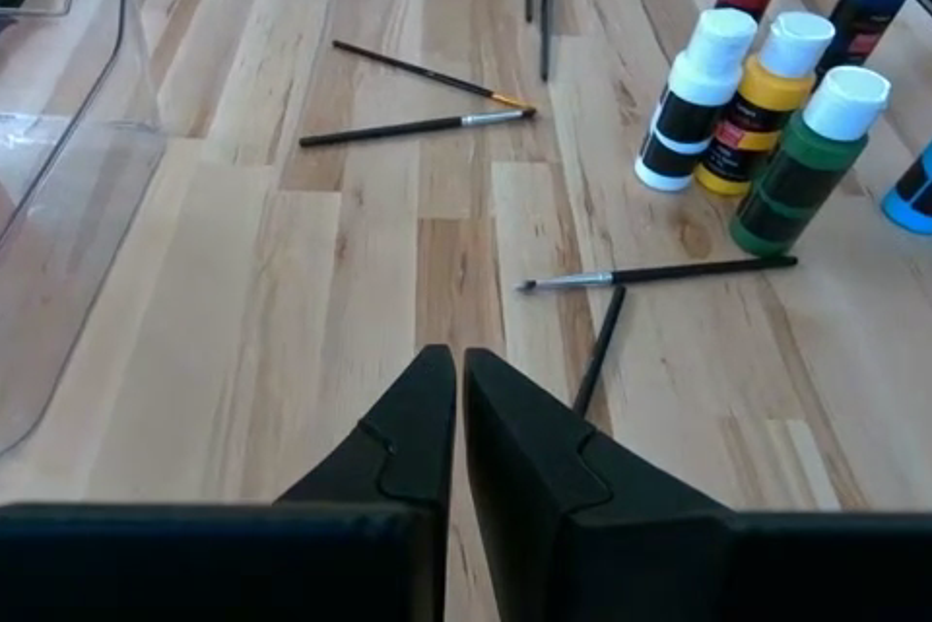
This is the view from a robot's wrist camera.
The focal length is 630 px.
**Question:** 10 millimeters: is the white cap at (804, 32) wider than that? Yes or no?
**Answer:** Yes

**Question:** Give me the depth of the white cap at (804, 32). Answer in millimetres.
**Answer:** 296 millimeters

